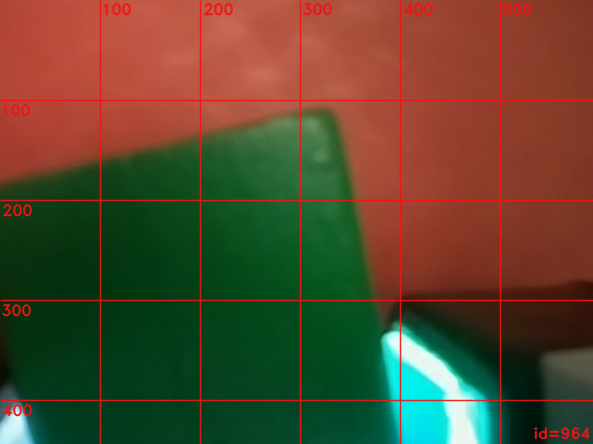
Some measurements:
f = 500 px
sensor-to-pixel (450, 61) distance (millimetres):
84
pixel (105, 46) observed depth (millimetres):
72
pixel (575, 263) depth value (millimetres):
93
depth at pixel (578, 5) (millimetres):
88
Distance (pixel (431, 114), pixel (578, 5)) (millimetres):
34
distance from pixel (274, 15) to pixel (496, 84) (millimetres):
39
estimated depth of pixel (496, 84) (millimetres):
86
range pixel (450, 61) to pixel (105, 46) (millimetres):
55
